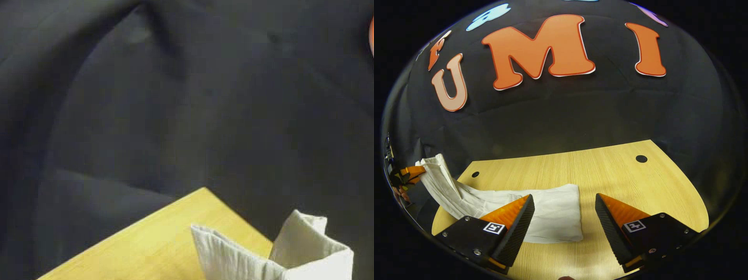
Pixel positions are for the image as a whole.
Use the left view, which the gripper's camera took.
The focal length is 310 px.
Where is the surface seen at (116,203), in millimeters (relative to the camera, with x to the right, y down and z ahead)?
(-153, 135, 620)

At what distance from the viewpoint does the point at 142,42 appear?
1.633 ft

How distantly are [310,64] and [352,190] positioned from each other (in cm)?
23.4

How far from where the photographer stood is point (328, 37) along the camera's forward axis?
0.390m

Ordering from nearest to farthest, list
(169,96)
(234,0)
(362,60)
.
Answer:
1. (362,60)
2. (234,0)
3. (169,96)

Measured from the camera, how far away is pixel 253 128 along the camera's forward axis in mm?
502

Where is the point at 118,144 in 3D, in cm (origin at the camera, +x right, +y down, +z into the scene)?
(-13.4, 0.4, 57.8)

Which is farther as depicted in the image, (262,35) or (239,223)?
(239,223)

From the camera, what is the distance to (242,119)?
507mm

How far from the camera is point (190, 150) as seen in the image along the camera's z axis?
58.4 cm

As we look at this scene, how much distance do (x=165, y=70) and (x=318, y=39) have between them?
0.827 feet

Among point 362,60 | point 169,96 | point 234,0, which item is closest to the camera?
point 362,60

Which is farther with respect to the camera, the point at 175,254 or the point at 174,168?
the point at 174,168

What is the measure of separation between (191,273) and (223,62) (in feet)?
1.207

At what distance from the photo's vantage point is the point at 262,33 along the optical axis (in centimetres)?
44.1

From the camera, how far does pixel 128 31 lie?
0.486 metres

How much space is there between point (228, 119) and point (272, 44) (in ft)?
0.524

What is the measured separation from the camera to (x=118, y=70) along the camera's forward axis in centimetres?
51.2

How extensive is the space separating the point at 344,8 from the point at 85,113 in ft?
1.486

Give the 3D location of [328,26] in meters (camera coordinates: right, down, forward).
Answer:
(0.180, -0.196, 0.386)

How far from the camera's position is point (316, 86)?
0.419 metres

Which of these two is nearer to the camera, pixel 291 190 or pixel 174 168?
pixel 291 190

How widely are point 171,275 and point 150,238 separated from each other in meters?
0.076
